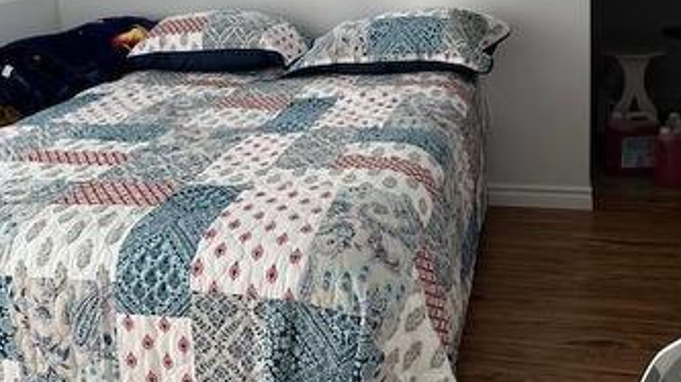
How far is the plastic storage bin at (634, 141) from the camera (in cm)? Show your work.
Opposite edges: (633, 116), (633, 174)
Physical span ≈ 26.2 cm
Span in pixels = 174 − 116 = 58 px
Focal length ≈ 740 px
Depth = focal length × physical span / span in pixels = 740 × 26.2 / 58 = 334.3 cm
